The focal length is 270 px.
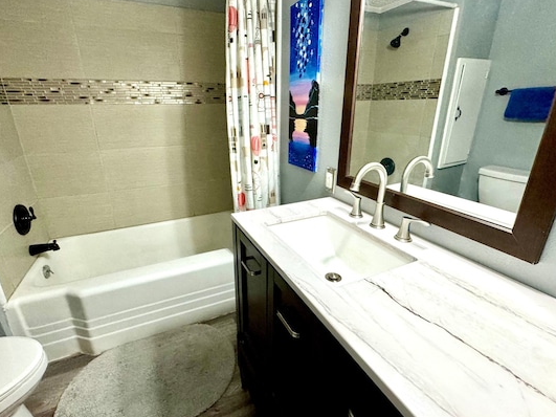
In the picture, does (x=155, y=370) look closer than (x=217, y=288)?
Yes

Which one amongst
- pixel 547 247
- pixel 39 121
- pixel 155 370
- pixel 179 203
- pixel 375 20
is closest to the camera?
pixel 547 247

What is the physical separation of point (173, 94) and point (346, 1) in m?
1.40

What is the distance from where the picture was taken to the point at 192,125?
2114mm

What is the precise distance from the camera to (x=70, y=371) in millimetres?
1415

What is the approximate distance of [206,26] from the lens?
1.94 metres

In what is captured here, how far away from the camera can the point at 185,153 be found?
2167mm

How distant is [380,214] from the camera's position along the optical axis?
3.37ft

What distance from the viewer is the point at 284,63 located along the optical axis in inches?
62.0

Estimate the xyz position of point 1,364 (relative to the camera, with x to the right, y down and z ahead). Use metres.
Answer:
(-1.07, 0.60, 0.99)

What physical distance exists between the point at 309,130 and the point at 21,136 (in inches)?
74.4

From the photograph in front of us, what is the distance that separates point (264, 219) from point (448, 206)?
648 mm

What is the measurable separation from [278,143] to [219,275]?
93cm

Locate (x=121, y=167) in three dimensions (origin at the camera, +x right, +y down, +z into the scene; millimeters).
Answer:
(-1220, -327, 1991)

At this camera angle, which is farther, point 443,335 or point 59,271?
point 59,271

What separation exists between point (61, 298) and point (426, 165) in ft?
6.02

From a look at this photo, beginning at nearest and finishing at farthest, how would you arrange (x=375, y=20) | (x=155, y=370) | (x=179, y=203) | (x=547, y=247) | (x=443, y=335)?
1. (x=443, y=335)
2. (x=547, y=247)
3. (x=375, y=20)
4. (x=155, y=370)
5. (x=179, y=203)

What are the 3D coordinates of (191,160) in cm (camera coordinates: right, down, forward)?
(-74, -41, 220)

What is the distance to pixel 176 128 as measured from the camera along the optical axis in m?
2.07

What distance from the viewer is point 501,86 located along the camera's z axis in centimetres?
72

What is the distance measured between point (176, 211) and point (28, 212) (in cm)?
97

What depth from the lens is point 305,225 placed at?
1.17 meters

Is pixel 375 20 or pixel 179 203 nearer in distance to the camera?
pixel 375 20
